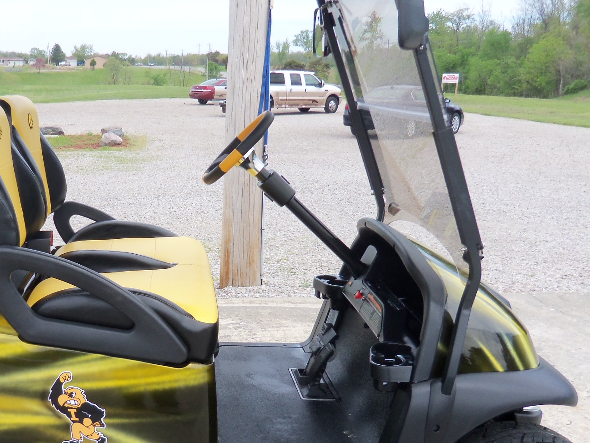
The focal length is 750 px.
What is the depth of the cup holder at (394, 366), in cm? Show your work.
Endpoints: (391, 342), (391, 390)
True size: about 12.5 cm
Size in pixels = 390 - 342 = 48 px
Distance from the camera = focal length * true size / size in pixels = 750 * 12.5 / 48 = 195.3 cm
